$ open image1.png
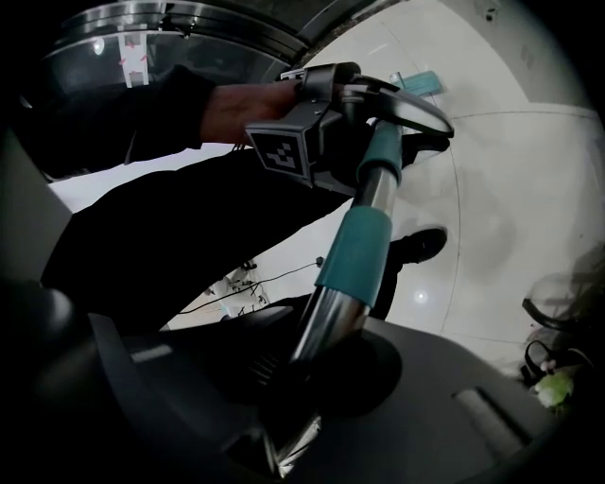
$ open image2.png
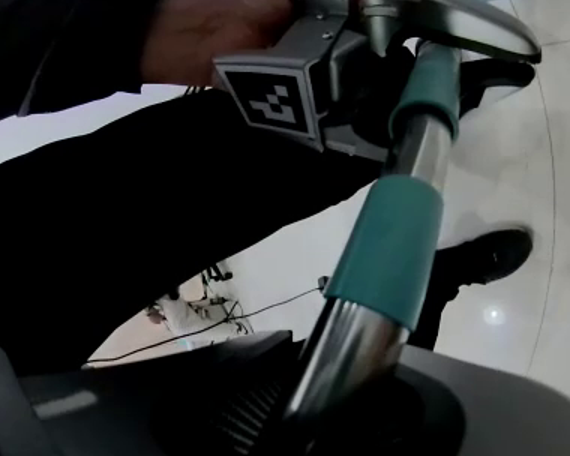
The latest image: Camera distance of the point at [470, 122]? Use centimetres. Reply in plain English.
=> I'd estimate 39.6 cm.
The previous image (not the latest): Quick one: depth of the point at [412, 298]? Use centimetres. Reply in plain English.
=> That's 47.2 cm.
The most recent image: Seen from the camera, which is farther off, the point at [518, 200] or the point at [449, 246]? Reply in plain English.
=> That would be the point at [449, 246].
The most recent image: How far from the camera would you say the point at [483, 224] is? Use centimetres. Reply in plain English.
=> It's about 40.7 cm away.
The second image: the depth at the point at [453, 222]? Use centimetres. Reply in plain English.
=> It's about 46.8 cm away.
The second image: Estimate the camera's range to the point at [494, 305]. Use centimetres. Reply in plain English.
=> Its depth is about 39.1 cm.
